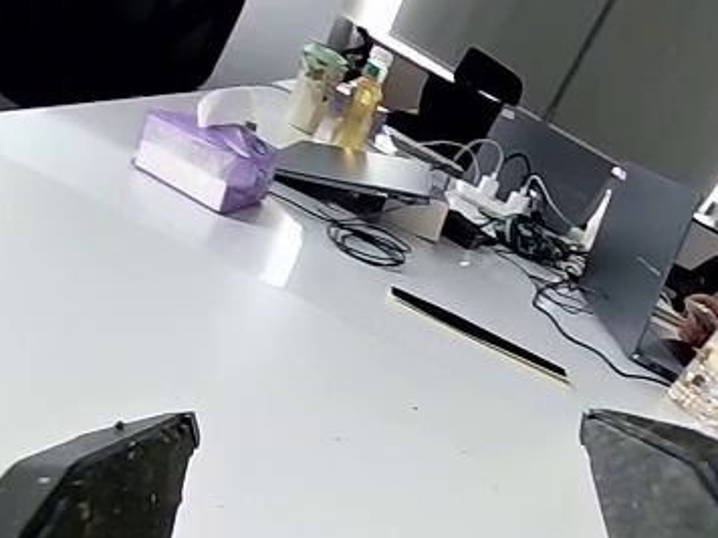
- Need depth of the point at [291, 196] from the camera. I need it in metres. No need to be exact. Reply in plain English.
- The camera is separated from the point at [291, 196] by 0.79 m.
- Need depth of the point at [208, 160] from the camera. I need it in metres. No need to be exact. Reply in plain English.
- The camera is separated from the point at [208, 160] by 0.60 m.
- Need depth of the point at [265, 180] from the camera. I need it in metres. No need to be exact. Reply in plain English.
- The camera is separated from the point at [265, 180] by 0.67 m.
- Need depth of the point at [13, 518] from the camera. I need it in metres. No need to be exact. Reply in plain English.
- The camera is separated from the point at [13, 518] by 0.06 m.
